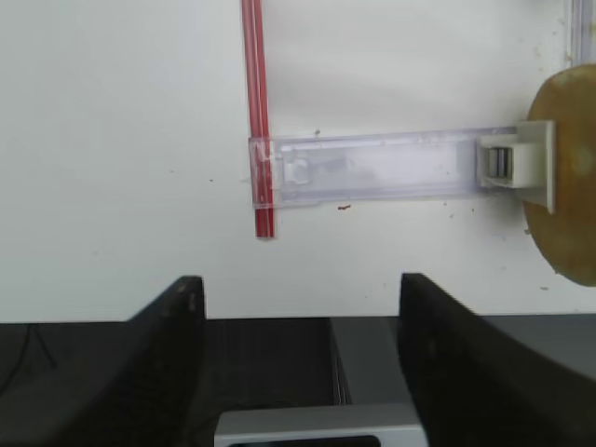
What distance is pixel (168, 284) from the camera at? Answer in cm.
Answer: Approximately 26.4 cm.
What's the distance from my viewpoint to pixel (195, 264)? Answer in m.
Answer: 0.261 m.
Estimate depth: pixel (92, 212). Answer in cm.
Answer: The depth is 26.0 cm.
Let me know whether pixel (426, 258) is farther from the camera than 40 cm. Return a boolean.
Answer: False
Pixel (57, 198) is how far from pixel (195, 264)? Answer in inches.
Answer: The distance is about 3.4 in.
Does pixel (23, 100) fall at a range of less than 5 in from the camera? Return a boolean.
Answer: False
